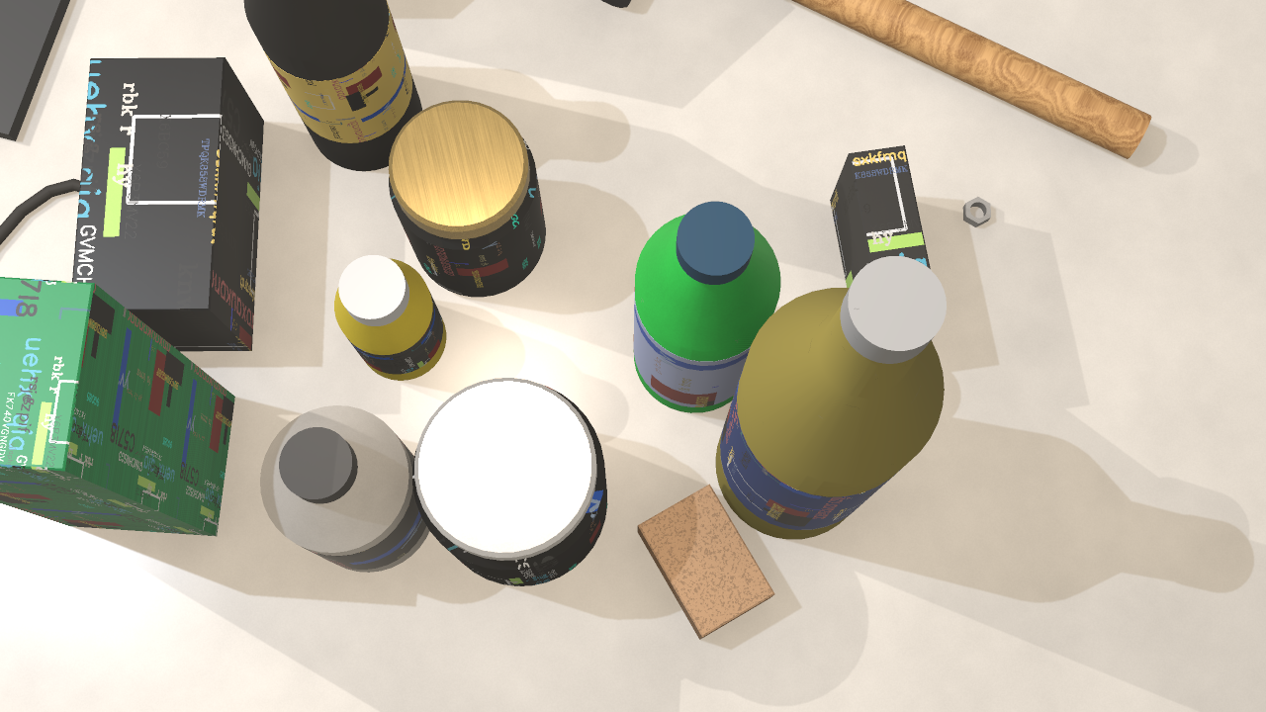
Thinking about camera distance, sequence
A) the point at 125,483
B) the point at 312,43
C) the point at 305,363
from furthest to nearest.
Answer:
the point at 305,363 → the point at 312,43 → the point at 125,483

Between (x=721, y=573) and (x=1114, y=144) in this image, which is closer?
(x=721, y=573)

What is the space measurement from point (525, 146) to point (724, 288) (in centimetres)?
13.5

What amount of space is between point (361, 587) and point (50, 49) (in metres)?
0.335

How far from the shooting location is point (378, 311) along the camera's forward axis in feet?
2.191

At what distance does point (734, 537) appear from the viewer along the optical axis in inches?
27.98

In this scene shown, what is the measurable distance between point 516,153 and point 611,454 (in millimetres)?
165

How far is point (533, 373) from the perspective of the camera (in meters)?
0.757

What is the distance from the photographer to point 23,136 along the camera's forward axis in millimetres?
786

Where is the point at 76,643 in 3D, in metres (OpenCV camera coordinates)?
(-0.270, 0.139, 0.725)

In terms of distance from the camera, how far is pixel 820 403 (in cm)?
52.4

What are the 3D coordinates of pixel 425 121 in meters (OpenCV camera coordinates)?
(-0.094, -0.106, 0.676)

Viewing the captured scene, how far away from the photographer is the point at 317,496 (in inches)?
23.95

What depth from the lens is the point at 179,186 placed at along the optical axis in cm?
69.6

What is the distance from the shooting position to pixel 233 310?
2.375 feet

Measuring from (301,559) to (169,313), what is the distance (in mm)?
138

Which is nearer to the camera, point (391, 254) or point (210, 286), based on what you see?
point (210, 286)

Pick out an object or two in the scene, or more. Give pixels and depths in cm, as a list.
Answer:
- box (172, 197): 69.4 cm
- nut (980, 205): 77.5 cm
